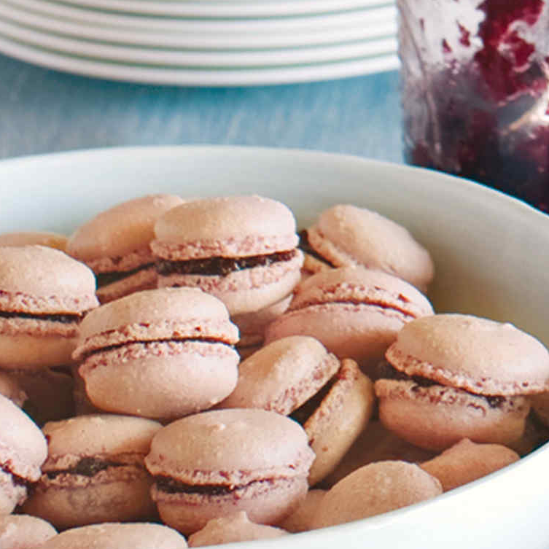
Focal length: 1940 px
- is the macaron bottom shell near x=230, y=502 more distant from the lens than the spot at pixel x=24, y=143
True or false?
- false
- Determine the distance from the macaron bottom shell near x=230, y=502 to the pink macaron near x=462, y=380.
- approx. 6.0cm
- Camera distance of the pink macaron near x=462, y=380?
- approx. 42.7cm
